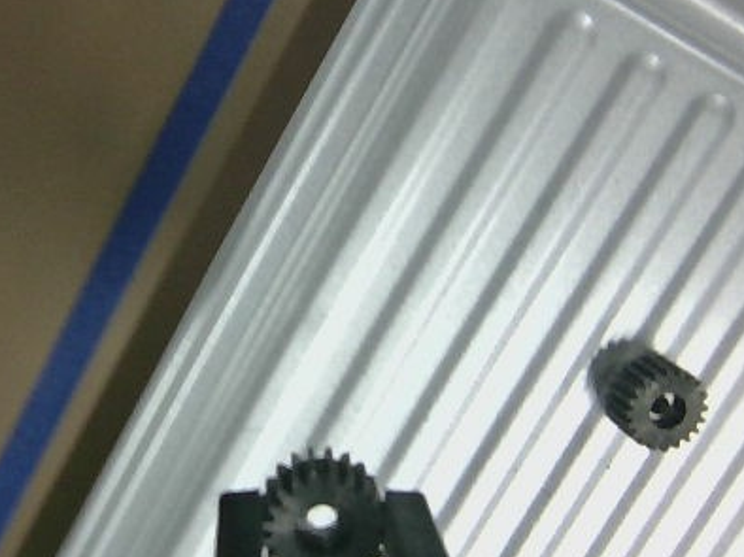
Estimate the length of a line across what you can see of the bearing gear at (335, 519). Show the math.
Physical size ≈ 2.0 cm
Endpoints: (265, 519), (382, 519)
Size in pixels = 382 − 265 = 117 px
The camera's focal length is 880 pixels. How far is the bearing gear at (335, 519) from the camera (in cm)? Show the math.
Depth = focal length × physical size ÷ size in pixels = 880 × 2.0 ÷ 117 = 15.0 cm
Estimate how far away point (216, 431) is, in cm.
22.3
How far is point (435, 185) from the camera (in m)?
0.215
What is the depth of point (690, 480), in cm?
22.8
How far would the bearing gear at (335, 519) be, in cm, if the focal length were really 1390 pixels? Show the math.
Depth = focal length × physical size ÷ size in pixels = 1390 × 2.0 ÷ 117 = 23.8 cm
